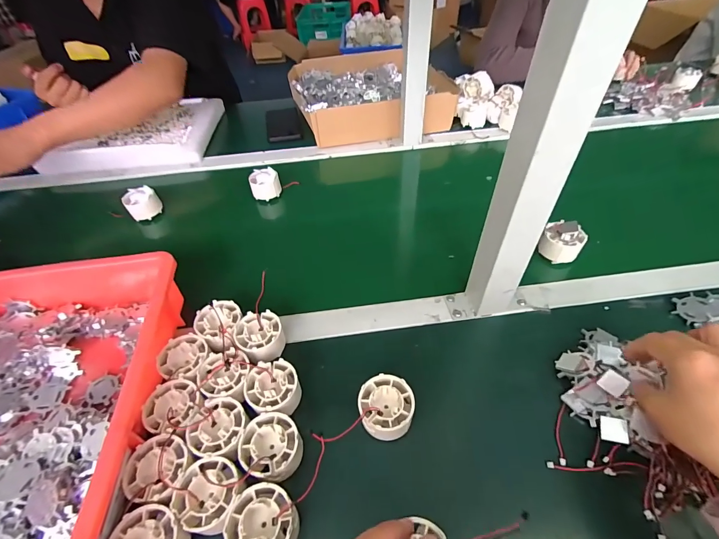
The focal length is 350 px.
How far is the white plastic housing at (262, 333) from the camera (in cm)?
39.6
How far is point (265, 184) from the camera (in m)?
0.604
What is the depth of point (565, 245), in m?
0.457
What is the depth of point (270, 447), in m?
0.301
